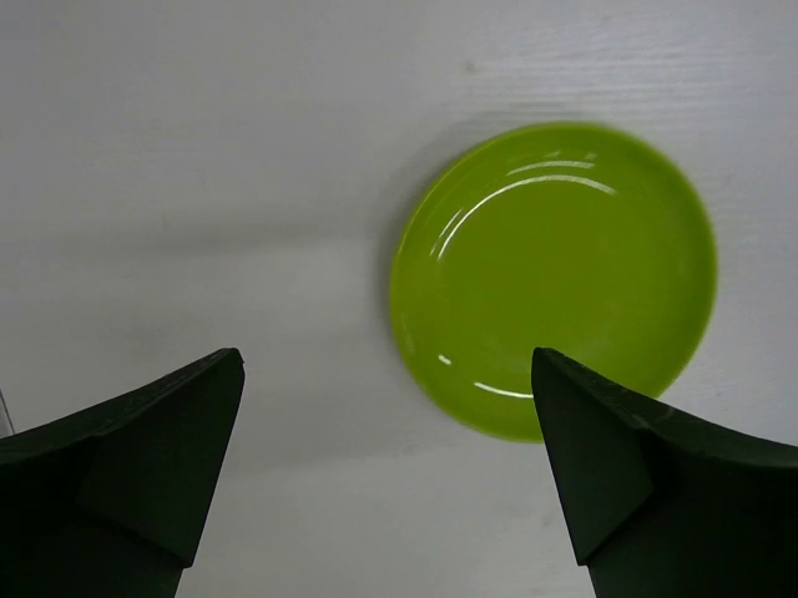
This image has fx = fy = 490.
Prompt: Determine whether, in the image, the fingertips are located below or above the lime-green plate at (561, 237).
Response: Below

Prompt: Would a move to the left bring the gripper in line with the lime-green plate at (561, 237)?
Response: No

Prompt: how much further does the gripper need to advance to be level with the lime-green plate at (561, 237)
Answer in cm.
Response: 8.5 cm

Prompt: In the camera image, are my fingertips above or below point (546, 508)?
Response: Above

